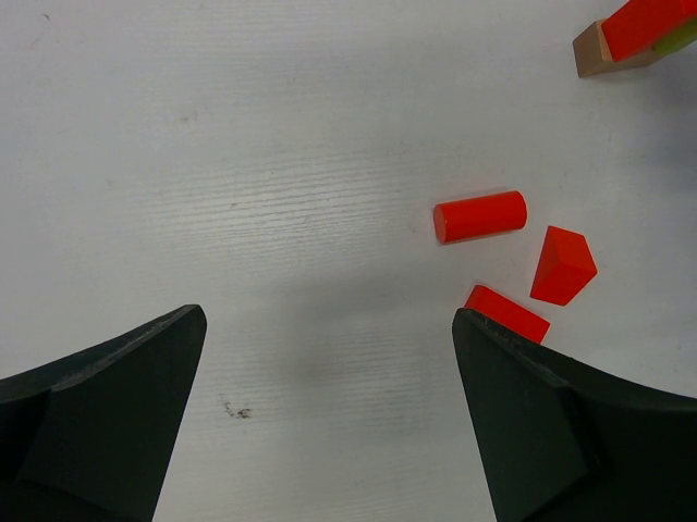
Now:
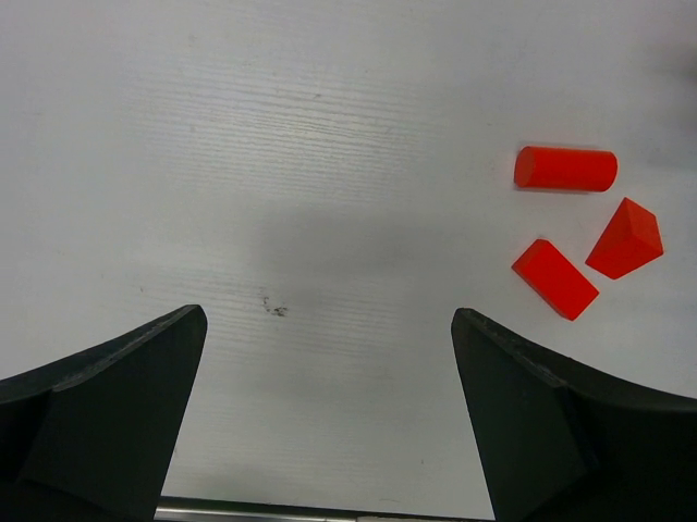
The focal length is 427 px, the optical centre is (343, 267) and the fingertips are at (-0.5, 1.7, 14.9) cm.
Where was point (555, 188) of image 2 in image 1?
[475, 236]
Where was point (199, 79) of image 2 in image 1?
[124, 216]
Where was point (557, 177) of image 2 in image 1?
[470, 227]
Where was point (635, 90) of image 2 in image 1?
[525, 128]
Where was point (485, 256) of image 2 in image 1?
[429, 314]
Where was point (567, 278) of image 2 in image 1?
[515, 316]
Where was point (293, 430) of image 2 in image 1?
out of view
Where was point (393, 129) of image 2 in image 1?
[310, 218]
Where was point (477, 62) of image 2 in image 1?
[371, 140]
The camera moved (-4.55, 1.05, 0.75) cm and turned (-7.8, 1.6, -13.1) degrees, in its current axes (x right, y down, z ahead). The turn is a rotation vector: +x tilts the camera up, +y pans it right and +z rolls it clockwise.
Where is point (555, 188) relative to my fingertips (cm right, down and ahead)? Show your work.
Same point in image 1: (475, 236)
Lens distortion: small
With the camera's turn undone = (475, 236) rotated by (7.8, -1.6, 13.1) degrees = (474, 208)
Parallax in x = 474 - 555 = -81 px
Pixels from centre = 474 - 343 = 131 px
Depth = (focal length * move right - pixels from centre * move ahead) / parallax = (427 * (-4.55) - 131 * 0.75) / (-81) = (-1942.85 - 98.25) / (-81) = -2041.1 / (-81) = 25.2 cm
Right of the camera = (x - centre x) * depth / focal length = (555 - 343) * 25.2 / 427 = 12.5 cm
Down from the camera = (y - centre y) * depth / focal length = (188 - 267) * 25.2 / 427 = -4.7 cm
Offset = (right, down, depth) - fingertips = (12.5, -4.7, 25.2) - (-0.5, 1.7, 14.9) = (13.0, -6.4, 10.3) cm
Would the fingertips close on that exact spot? no
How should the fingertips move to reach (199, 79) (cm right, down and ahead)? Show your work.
Same point in image 1: (124, 216)
Lens distortion: small
With the camera's turn undone = (124, 216) rotated by (7.8, -1.6, 13.1) degrees = (126, 102)
Parallax in x = 126 - 199 = -73 px
Pixels from centre = 126 - 343 = -217 px
Depth = (focal length * move right - pixels from centre * move ahead) / parallax = (427 * (-4.55) - (-217) * 0.75) / (-73) = (-1942.85 - (-162.75)) / (-73) = -1780.1 / (-73) = 24.4 cm
Right of the camera ≈ -8.3 cm
Down from the camera ≈ -10.9 cm
Offset = (right, down, depth) - fingertips = (-8.3, -10.9, 24.4) - (-0.5, 1.7, 14.9) = (-7.8, -12.6, 9.5) cm
Would the fingertips close on that exact spot? no
